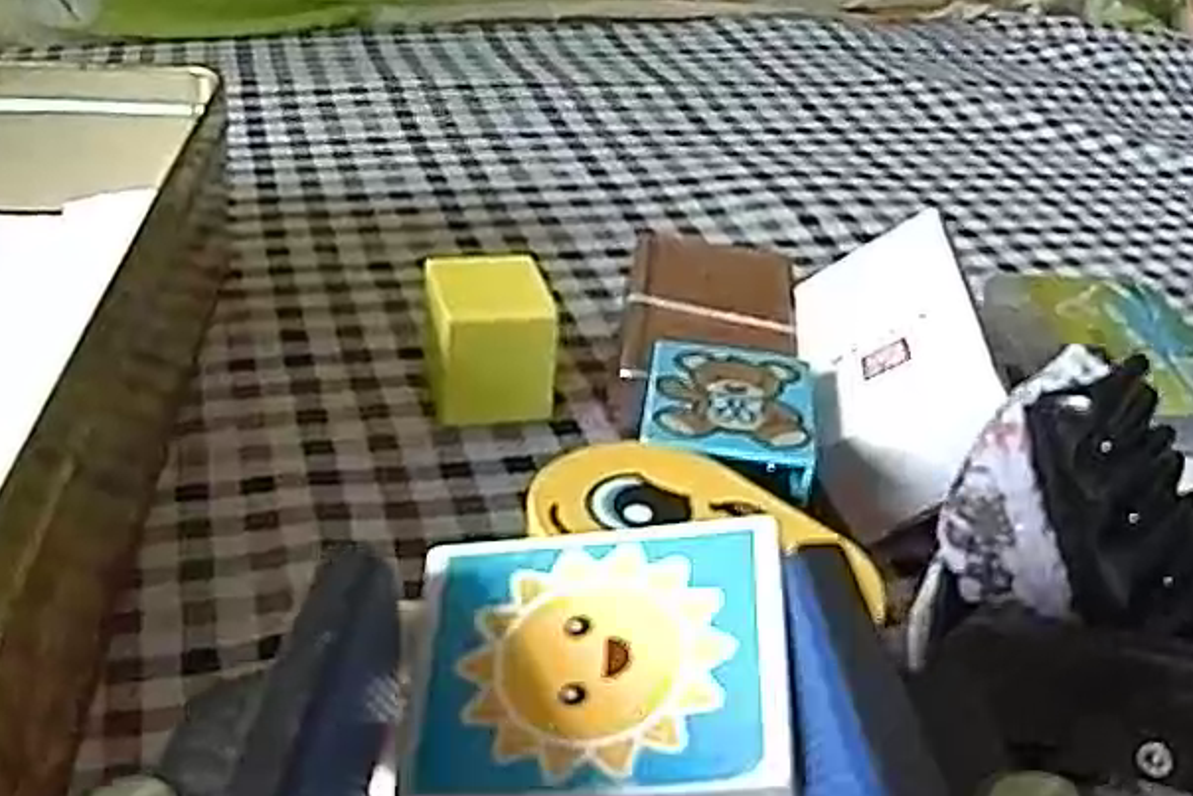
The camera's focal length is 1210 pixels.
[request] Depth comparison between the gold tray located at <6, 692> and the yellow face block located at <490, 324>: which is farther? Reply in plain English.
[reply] The yellow face block, it's more distant.
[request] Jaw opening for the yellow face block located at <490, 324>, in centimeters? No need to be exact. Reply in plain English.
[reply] About 3 cm, judging by the image.
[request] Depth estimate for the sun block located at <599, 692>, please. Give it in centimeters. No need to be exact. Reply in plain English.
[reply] Depth: 11 cm.
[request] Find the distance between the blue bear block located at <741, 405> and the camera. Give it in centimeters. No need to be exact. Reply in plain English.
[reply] That's 22 cm.
